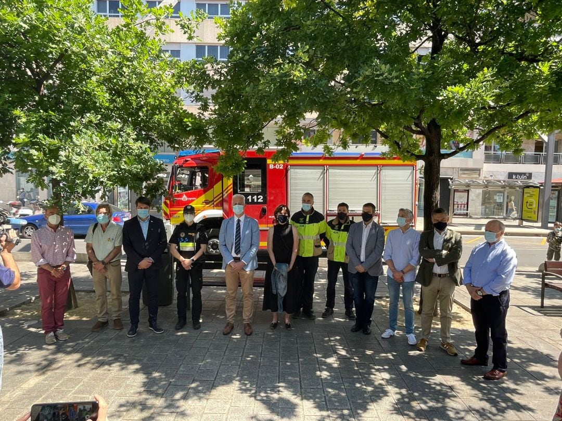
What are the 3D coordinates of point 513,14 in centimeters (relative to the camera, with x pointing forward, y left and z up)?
(493, -314, 265)

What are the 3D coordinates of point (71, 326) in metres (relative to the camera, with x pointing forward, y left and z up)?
(5.70, 3.27, -1.81)

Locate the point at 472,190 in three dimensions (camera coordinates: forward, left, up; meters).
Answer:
(26.55, -13.90, 1.46)

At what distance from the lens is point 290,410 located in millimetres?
3543

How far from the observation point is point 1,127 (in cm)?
550

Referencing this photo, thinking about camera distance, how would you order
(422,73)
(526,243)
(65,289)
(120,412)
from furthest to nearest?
(526,243)
(65,289)
(422,73)
(120,412)

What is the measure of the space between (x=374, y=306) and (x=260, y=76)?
4.58 m

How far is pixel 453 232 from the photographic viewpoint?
490 cm

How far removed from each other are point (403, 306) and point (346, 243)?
2188mm

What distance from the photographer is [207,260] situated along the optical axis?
683 cm

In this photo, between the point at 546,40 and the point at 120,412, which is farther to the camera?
the point at 546,40

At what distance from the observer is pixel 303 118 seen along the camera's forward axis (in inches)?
196

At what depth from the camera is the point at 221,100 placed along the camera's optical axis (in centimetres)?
561

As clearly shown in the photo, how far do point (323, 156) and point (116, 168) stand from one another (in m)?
7.84

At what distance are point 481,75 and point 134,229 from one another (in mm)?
4984

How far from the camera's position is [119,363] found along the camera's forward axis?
14.6 ft

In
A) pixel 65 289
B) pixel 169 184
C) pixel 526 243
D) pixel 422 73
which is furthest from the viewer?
pixel 526 243

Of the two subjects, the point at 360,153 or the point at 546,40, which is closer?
the point at 546,40

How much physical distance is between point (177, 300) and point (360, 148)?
9.69m

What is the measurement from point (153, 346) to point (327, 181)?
8.33m

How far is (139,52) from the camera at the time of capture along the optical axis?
20.2ft

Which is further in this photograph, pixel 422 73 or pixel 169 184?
pixel 169 184

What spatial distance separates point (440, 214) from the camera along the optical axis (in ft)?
16.0
